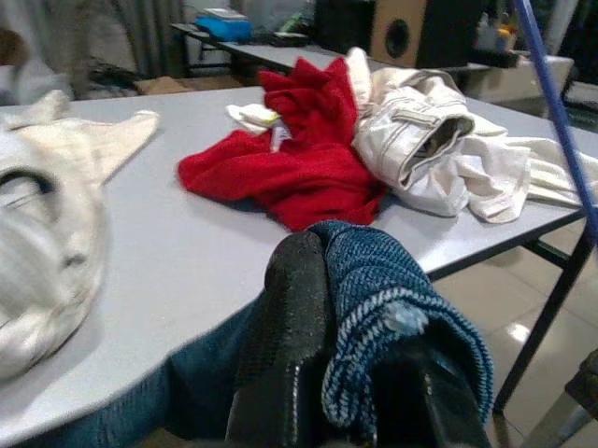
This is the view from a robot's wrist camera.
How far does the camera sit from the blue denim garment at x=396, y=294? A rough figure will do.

Approximately 59 millimetres.

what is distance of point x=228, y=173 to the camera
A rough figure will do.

Somewhere near 371 millimetres.

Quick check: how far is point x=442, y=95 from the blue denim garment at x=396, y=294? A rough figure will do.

My estimate is 439 millimetres.

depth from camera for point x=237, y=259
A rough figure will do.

321 millimetres.

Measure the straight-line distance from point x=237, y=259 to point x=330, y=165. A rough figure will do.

130 millimetres

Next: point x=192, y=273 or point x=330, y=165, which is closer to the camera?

point x=192, y=273

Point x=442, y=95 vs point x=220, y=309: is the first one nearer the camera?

No

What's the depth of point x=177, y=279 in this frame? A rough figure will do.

I'd estimate 296 millimetres.

